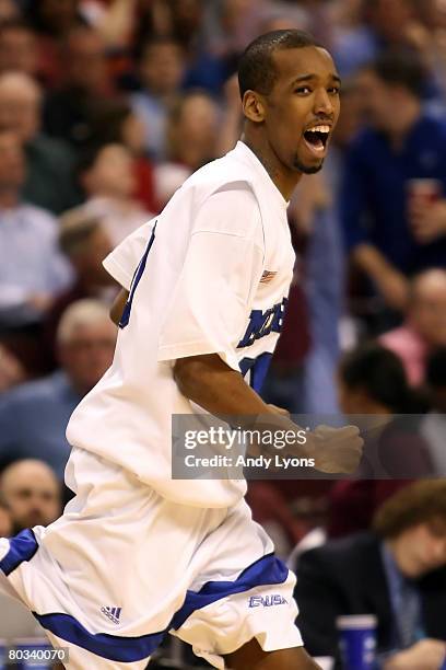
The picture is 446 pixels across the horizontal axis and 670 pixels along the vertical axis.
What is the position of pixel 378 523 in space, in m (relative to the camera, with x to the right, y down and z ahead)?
(0.48, 0.59, 9.66)

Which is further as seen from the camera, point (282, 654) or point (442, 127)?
point (442, 127)

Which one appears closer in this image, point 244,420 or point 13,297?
point 244,420

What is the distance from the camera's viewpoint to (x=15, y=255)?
13422mm

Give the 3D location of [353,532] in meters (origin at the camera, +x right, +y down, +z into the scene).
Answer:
(0.43, 0.65, 10.21)

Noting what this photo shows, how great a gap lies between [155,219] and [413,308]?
6.89m

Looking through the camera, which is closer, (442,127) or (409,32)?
(442,127)

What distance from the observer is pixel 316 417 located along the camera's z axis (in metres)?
6.25

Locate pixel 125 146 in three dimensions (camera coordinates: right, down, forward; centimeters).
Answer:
(-46, -88, 1450)

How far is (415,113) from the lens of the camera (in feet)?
48.5

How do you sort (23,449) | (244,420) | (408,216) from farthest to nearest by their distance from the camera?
(408,216) → (23,449) → (244,420)

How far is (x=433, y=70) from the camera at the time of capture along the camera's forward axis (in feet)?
55.3

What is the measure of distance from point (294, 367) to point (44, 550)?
655 centimetres

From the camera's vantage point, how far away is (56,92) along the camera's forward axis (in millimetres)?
15289

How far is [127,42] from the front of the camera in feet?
56.0

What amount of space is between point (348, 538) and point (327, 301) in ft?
13.3

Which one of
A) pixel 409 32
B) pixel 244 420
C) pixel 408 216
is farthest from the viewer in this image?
pixel 409 32

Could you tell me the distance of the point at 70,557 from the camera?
21.0 ft

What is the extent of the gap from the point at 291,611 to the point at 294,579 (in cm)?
21

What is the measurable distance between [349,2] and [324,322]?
5.28 metres

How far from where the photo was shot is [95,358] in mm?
11789

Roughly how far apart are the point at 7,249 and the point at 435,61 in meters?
4.33

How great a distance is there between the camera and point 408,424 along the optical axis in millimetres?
6957
